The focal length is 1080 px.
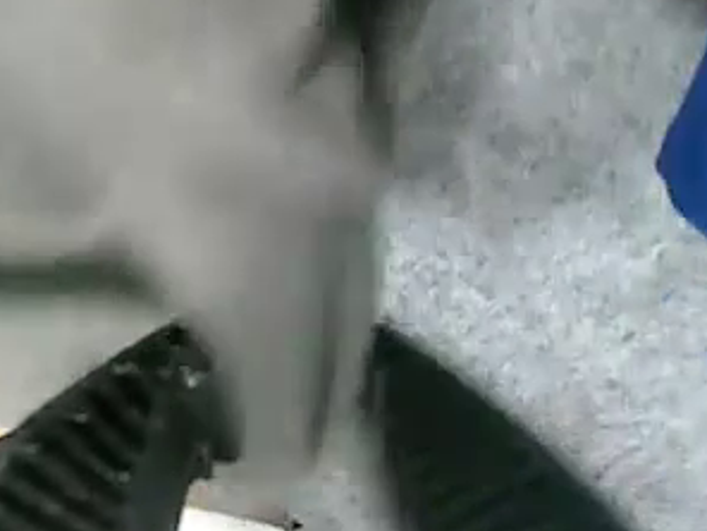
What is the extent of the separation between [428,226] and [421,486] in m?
0.11

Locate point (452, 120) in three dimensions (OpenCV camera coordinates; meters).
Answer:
(0.018, -0.027, 0.199)

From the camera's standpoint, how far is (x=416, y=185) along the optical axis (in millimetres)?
208

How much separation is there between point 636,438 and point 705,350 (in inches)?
1.12

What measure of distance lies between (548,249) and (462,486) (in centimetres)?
11.6

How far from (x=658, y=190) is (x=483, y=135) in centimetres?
3.5

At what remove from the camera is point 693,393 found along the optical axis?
235 mm

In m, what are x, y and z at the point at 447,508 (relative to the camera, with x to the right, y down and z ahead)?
(0.009, 0.022, 0.102)

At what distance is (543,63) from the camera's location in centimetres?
19.0

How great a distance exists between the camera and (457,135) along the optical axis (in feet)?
0.66

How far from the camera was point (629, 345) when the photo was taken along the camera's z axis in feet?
0.75

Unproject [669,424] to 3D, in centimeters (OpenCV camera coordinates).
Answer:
(6.8, 3.4, 24.1)

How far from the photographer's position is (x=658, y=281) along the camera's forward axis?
0.714 feet

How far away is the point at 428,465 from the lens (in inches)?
4.27

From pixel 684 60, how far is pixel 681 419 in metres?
0.09

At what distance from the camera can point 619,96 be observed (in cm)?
19.3

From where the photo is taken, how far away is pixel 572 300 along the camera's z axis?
0.22m
